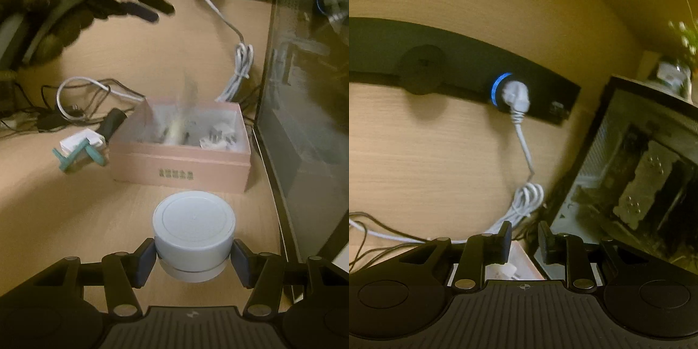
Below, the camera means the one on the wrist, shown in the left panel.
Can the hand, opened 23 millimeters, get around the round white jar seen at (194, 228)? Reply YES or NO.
NO
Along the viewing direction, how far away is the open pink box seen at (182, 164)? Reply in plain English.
310 millimeters or so.
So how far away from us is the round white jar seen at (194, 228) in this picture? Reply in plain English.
It's 123 millimeters away.
